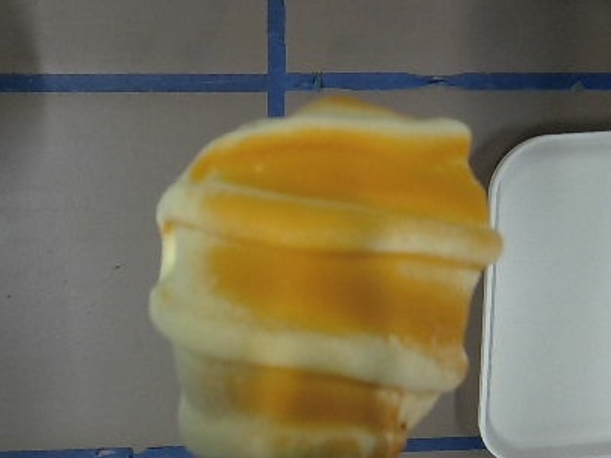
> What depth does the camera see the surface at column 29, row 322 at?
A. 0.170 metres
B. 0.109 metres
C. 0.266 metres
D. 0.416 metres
D
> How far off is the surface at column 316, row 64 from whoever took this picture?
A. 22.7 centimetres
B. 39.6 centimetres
B
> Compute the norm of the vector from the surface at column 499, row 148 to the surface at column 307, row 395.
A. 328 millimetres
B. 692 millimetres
A
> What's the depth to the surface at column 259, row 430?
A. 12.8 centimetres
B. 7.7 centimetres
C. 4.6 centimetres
A
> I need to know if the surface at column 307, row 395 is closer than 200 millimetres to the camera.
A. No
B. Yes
B
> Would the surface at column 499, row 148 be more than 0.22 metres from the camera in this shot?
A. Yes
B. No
A
